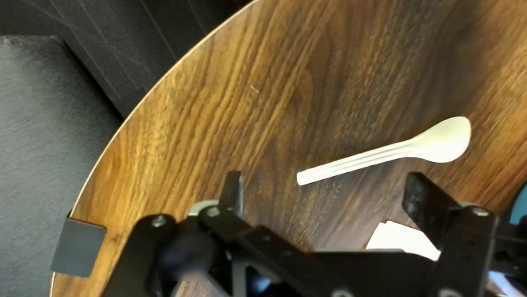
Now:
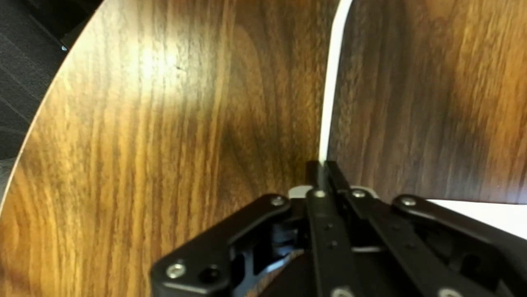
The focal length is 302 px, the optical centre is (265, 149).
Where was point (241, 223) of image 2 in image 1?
on the gripper
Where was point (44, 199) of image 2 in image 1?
[134, 153]
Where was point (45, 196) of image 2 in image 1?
[135, 151]
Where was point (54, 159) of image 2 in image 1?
[148, 128]
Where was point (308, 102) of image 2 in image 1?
[336, 136]
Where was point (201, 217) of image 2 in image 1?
hidden
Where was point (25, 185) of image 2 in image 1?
[125, 140]
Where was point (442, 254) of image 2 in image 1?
on the gripper
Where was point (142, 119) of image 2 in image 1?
[216, 117]
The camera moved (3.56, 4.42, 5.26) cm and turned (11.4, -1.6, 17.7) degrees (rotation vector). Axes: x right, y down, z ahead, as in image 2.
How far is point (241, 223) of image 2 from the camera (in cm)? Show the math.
In image 1: it moves with the camera, so can't triangulate
Depth ≈ 10.6 cm
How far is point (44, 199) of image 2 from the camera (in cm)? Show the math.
In image 1: (134, 153)
Lens distortion: small
Corrected for the turn = (134, 153) rotated by (-11.4, 1.6, -17.7) degrees = (156, 253)
Parallax in x = 156 − 44 = 112 px
Pixels from centre = 156 − 265 = -109 px
Depth = (focal length × move right − pixels from centre × move ahead) ÷ parallax = (302 × 3.56 − (-109) × 5.26) ÷ 112 = (1075.12 − (-573.34)) ÷ 112 = 1648.46 ÷ 112 = 14.7 cm
